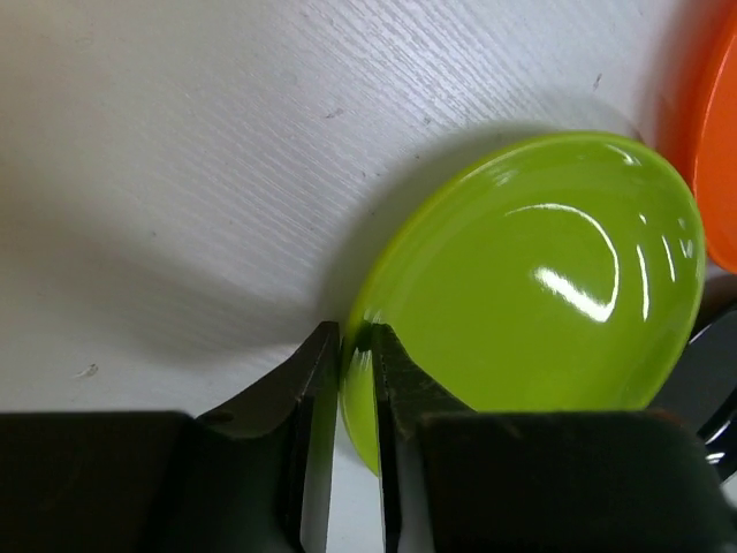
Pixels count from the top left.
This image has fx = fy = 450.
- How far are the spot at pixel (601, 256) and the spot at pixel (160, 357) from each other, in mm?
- 162 mm.
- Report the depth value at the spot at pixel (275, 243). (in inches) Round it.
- 5 in.
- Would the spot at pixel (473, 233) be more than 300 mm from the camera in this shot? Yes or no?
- No.
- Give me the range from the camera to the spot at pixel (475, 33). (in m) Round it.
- 0.13 m.
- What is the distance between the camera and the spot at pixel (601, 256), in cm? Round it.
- 17 cm.
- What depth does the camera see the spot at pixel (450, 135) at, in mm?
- 139 mm.
